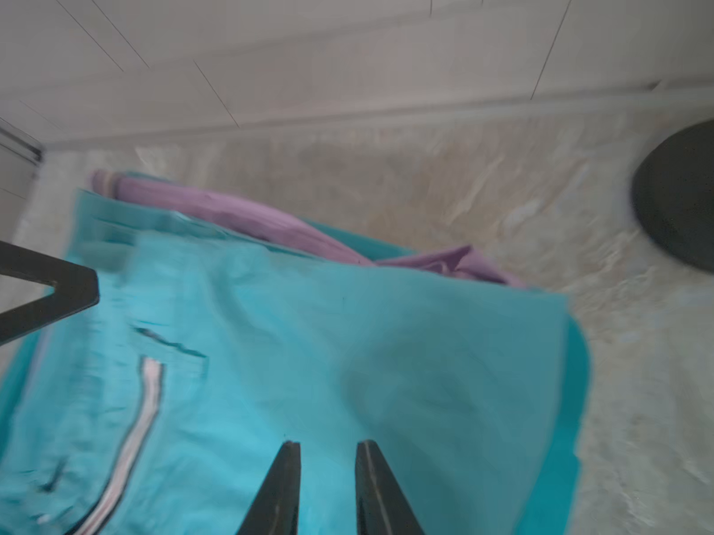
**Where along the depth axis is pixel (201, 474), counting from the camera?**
Roughly 14.4 cm from the viewpoint.

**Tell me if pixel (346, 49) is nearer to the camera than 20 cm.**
No

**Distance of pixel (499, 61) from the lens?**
Its depth is about 26.9 cm.

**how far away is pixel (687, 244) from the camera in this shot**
I'd say 23.4 cm.

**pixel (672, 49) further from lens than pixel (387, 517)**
Yes

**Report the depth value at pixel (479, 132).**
Looks like 30.8 cm.

